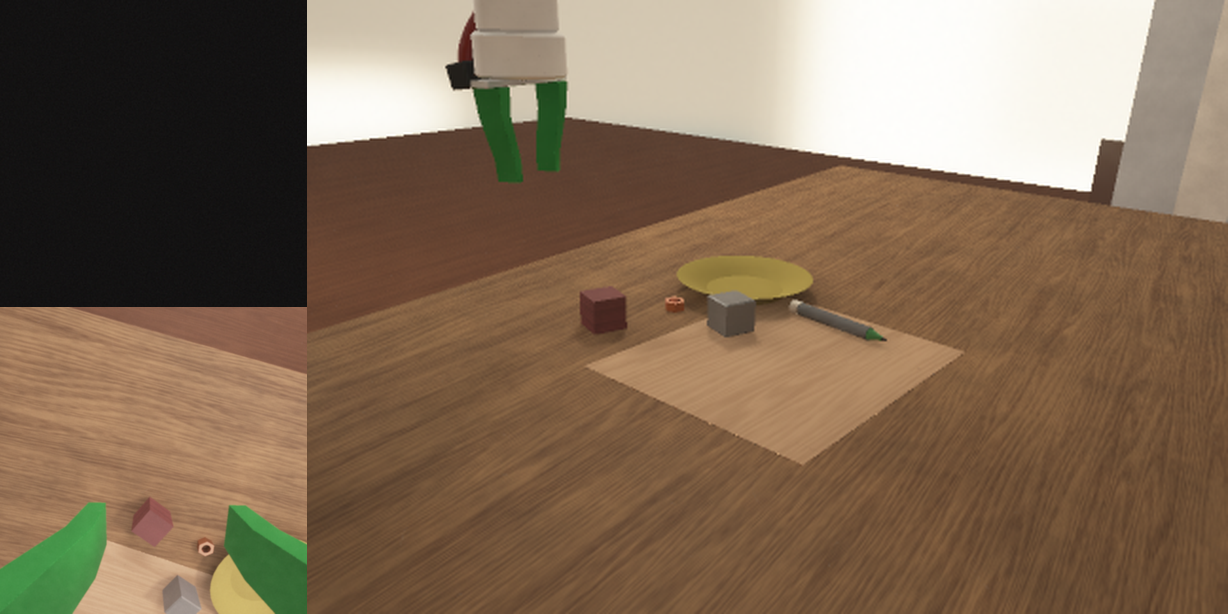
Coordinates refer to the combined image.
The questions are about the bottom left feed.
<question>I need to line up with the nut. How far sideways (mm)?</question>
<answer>72mm to the right</answer>
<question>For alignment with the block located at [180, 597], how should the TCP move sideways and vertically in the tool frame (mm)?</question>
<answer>33mm to the right / 171mm down</answer>
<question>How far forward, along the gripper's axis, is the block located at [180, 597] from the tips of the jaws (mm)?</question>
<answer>114mm</answer>
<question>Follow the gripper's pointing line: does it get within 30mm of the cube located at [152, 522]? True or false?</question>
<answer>false</answer>
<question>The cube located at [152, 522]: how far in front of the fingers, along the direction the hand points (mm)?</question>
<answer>111mm</answer>
